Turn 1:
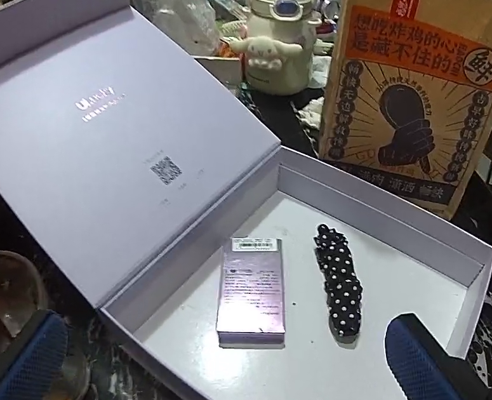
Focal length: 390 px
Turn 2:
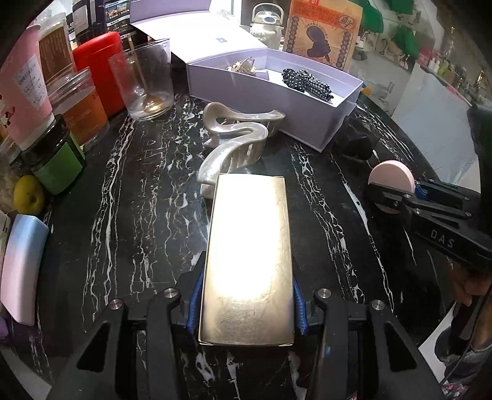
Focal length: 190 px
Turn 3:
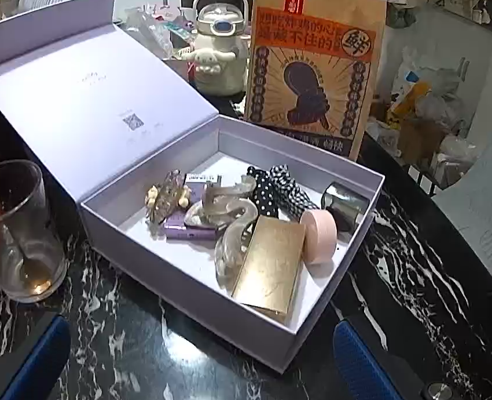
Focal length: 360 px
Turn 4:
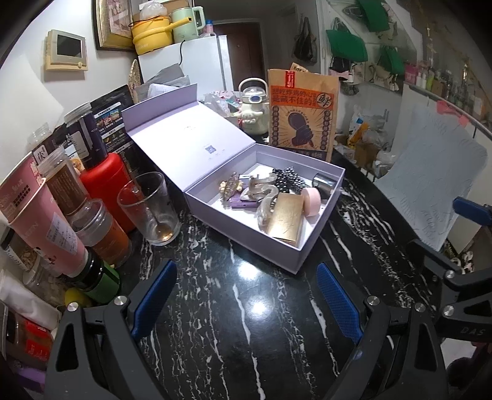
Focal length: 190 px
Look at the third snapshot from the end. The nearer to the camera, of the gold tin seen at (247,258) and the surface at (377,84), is the gold tin seen at (247,258).
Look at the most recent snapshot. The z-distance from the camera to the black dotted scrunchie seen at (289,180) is 372 mm.
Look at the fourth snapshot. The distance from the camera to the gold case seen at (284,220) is 277 mm.
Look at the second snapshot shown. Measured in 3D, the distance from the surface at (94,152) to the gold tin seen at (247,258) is 251 mm.
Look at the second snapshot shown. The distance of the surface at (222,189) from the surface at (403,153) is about 307 mm.
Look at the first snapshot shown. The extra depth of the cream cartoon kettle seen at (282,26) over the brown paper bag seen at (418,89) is 159 mm.
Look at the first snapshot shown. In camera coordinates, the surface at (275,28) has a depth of 455 mm.
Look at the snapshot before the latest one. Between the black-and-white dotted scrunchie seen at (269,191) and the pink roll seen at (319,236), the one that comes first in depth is the pink roll.
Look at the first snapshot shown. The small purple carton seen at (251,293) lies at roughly 297 mm from the camera.
